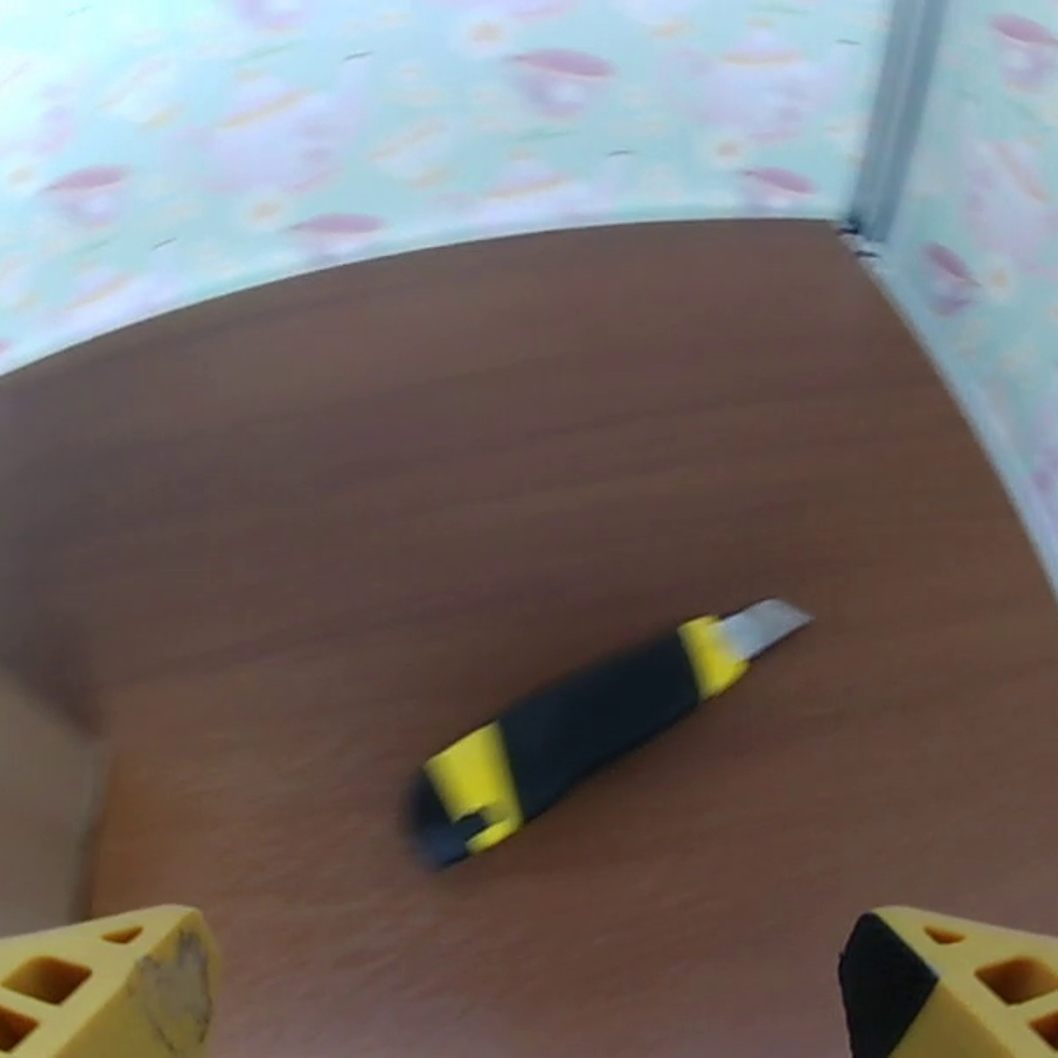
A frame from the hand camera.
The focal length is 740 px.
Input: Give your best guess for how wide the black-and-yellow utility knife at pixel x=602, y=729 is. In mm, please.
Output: 36mm
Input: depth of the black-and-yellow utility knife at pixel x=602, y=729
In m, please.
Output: 0.264m
